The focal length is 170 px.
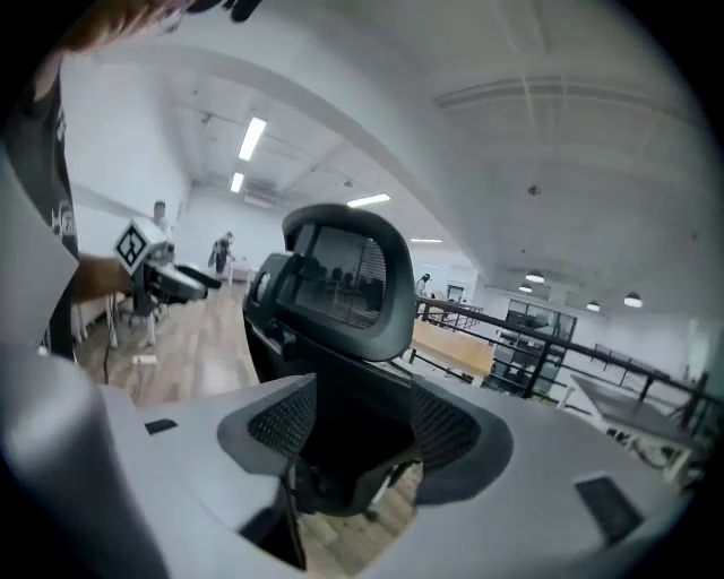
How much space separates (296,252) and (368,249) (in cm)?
11.5

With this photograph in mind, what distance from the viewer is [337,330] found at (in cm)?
21.7

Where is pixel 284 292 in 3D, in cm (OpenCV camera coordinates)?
(-11.9, 0.3, 25.1)

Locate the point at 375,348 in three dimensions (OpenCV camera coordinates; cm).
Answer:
(1.7, 7.1, 20.2)

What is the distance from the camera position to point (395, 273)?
0.217 m

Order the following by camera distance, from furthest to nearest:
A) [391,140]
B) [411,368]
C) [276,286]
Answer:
[411,368], [391,140], [276,286]

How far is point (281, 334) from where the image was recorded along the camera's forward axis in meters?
0.220

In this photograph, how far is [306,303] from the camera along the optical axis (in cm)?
25.5

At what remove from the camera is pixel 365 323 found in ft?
0.739

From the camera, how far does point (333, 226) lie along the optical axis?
0.239 metres

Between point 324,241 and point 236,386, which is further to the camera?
point 236,386

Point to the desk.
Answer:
(451, 350)

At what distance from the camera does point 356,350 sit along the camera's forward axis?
0.668 feet

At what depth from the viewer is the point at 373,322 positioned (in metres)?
0.224

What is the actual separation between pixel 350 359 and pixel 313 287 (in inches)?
4.65

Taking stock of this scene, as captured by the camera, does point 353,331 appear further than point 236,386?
No

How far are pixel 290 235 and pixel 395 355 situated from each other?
28.6 centimetres

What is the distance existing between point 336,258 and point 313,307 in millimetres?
80
